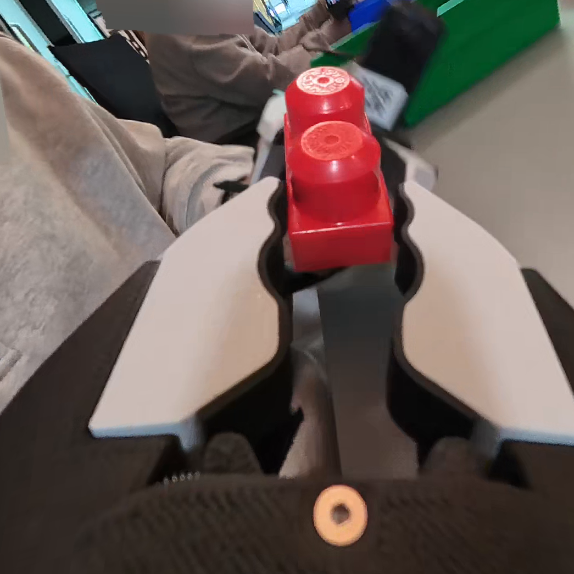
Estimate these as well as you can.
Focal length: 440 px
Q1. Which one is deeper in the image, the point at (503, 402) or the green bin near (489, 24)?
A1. green bin near (489, 24)

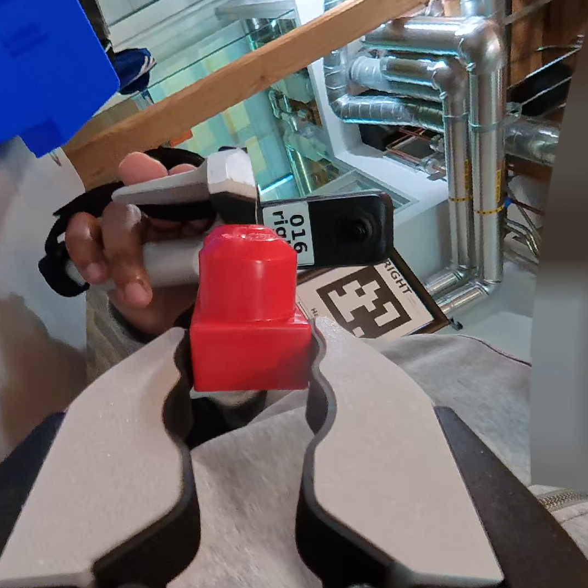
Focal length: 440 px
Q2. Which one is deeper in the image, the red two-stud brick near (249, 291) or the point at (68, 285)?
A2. point at (68, 285)

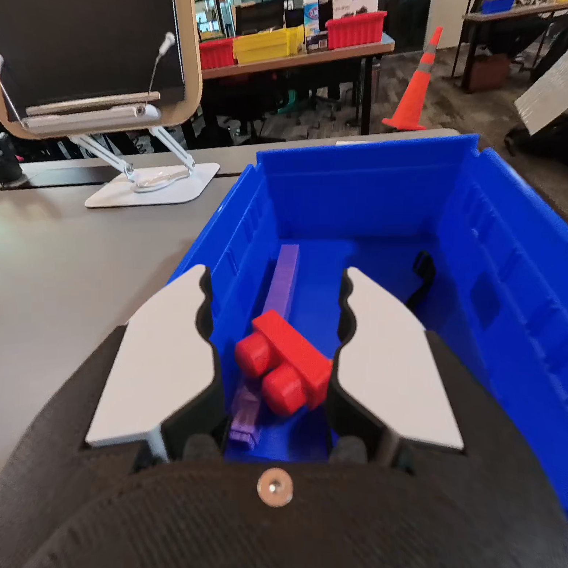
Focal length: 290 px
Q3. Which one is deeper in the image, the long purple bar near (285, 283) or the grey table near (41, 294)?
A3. grey table

